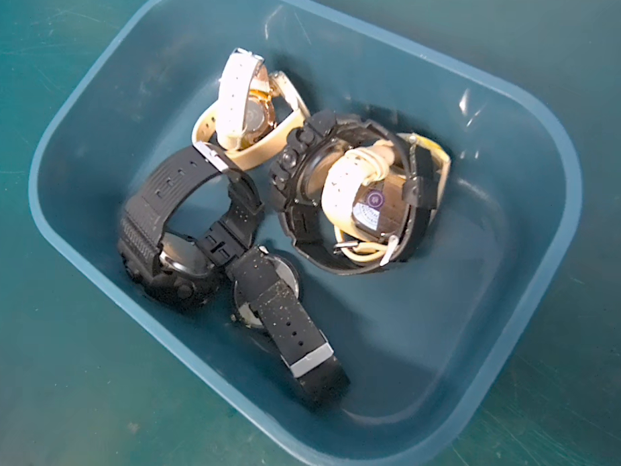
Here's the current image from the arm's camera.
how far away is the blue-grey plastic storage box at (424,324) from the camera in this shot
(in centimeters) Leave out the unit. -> 23.4
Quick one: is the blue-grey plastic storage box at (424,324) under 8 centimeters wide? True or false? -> False.
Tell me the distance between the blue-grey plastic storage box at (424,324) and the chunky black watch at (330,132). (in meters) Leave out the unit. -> 0.103
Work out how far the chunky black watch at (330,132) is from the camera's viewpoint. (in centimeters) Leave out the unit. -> 21.9
